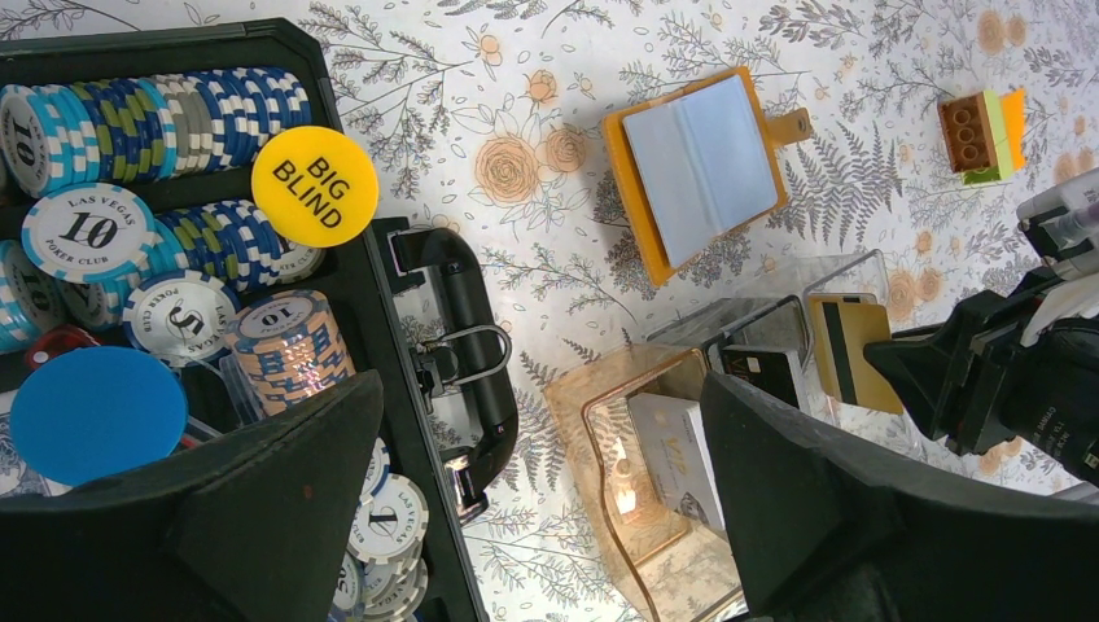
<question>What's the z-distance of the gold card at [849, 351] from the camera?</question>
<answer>39.1 cm</answer>
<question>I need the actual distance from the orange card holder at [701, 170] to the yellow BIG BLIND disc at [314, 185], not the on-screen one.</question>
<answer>24.8 cm</answer>
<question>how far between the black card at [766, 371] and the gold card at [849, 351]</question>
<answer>7.3 cm</answer>
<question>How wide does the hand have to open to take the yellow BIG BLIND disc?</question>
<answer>5.0 cm</answer>
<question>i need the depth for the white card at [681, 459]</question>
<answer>34.9 cm</answer>
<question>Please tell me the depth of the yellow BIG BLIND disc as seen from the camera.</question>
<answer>23.2 cm</answer>
